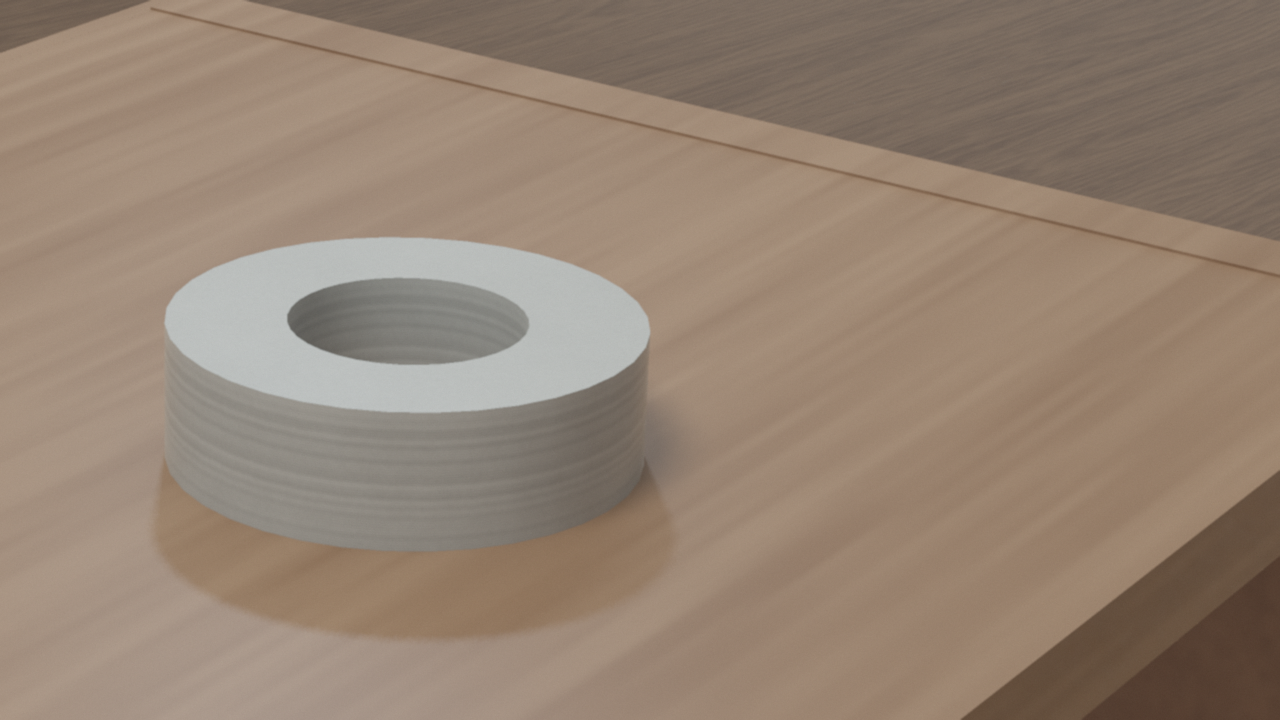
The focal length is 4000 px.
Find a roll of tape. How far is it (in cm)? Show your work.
Pixel: (405, 427)
Edge pixels: (165, 388), (646, 400)
Size in the image = √((646 - 165)² + (400 - 388)²) = 481 px
Physical size ≈ 6.2 cm
Depth = focal length · physical size / size in the image = 4000 · 6.2 / 481 = 51.6 cm
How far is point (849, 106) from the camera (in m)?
3.855
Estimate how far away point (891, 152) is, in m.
0.660
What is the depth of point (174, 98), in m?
0.671
